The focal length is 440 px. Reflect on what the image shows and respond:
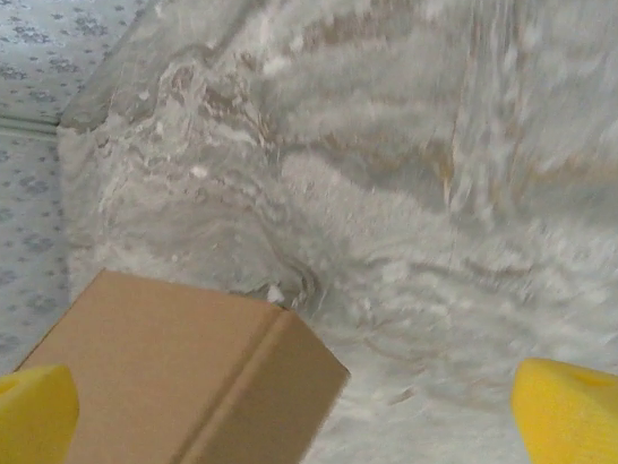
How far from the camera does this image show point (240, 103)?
1.489 feet

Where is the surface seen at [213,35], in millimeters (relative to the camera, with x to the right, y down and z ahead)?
(-108, -222, 485)

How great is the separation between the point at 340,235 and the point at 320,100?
0.119 metres

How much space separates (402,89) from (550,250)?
0.498ft

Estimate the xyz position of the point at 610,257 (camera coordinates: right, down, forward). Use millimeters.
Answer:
(164, 14, 246)

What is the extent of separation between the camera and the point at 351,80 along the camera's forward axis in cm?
36.0

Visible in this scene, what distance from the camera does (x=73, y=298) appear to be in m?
0.768

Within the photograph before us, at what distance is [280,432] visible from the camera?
0.177m

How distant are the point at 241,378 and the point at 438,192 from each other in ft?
0.659

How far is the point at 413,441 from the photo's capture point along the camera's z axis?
326 millimetres

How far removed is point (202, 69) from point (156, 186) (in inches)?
6.44

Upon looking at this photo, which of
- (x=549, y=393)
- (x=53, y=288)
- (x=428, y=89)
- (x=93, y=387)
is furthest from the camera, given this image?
(x=53, y=288)

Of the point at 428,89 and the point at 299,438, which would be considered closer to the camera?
the point at 299,438

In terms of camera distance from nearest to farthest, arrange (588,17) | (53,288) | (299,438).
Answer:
(299,438) → (588,17) → (53,288)

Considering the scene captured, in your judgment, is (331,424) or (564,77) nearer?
(564,77)

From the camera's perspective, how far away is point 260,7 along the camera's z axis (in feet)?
1.419

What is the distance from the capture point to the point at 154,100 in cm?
57.3

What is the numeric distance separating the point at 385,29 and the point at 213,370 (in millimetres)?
283

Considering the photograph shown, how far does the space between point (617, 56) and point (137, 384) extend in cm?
29.9

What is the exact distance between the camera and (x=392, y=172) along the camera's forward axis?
13.22 inches

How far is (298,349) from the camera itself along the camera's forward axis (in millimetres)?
183

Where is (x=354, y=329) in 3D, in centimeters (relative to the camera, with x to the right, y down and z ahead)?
(3.6, 7.8, 36.0)

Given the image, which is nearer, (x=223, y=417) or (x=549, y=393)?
(x=549, y=393)
